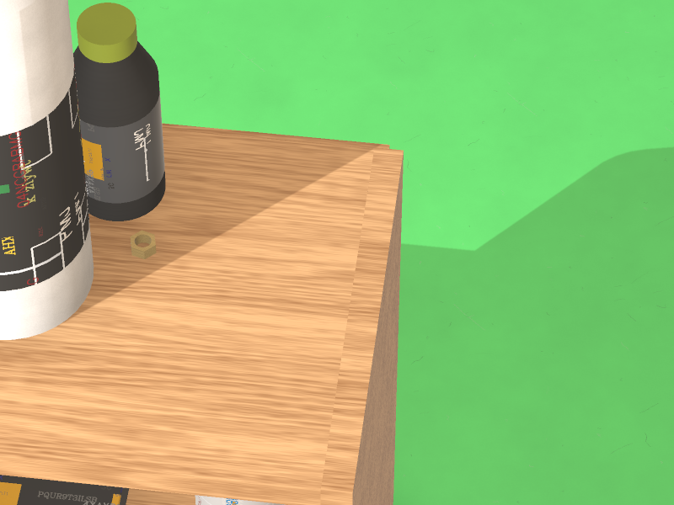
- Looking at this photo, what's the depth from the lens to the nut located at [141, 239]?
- From the lens, the nut located at [141, 239] is about 1.56 metres away.
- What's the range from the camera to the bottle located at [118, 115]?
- The camera depth at the bottle located at [118, 115] is 1.51 metres.
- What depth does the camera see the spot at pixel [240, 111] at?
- The distance between the lens and the spot at pixel [240, 111] is 2.07 metres.
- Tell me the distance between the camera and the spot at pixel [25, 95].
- The image puts the spot at pixel [25, 95] at a depth of 1.39 metres.
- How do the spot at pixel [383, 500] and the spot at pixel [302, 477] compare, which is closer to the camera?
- The nearer to the camera, of the spot at pixel [383, 500] and the spot at pixel [302, 477], is the spot at pixel [302, 477].
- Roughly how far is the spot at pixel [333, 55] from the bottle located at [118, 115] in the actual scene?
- The spot at pixel [333, 55] and the bottle located at [118, 115] are 0.61 metres apart.
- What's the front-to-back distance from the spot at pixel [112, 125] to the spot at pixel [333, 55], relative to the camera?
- The depth of the spot at pixel [333, 55] exceeds that of the spot at pixel [112, 125] by 0.59 metres.
